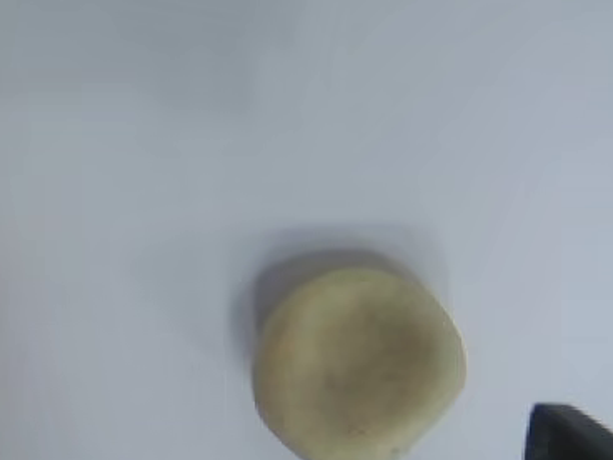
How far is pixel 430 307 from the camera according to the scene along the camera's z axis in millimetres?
257

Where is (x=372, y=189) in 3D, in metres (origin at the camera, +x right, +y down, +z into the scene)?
(0.020, -0.013, 0.264)

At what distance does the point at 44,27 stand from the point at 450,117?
4.92 inches

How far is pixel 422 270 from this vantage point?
26.9cm

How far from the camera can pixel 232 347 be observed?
27.6 centimetres

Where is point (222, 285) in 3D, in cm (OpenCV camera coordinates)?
(-2.7, 1.8, 27.2)

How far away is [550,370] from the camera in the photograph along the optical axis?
27.7cm

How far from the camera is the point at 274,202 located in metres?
0.27

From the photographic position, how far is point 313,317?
246 millimetres

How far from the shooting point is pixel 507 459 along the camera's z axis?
0.28 metres

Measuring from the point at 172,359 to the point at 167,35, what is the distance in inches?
4.07

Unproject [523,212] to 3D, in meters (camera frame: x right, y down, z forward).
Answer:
(0.066, -0.005, 0.265)

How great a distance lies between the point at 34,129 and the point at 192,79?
0.05 m

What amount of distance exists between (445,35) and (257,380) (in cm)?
11.4

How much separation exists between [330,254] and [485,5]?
86 millimetres

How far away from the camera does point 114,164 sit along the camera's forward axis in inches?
10.37

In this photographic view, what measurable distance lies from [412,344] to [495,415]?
0.175 feet

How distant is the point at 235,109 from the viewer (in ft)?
0.85
